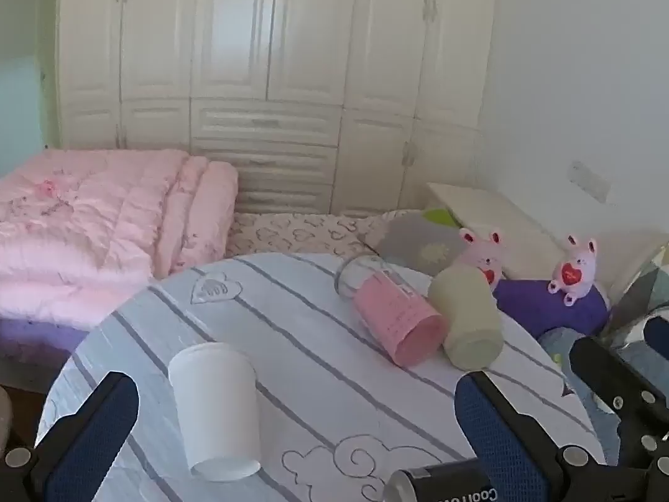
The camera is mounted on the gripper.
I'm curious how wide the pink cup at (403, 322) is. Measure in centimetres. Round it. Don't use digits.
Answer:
six centimetres
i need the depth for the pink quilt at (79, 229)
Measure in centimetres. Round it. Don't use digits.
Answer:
eighty-seven centimetres
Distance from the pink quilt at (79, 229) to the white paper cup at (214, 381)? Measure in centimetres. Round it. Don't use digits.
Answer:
eighty centimetres
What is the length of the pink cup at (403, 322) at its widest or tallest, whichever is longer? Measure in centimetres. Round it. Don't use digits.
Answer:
ten centimetres
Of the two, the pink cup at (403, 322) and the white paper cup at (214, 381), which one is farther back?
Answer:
the pink cup
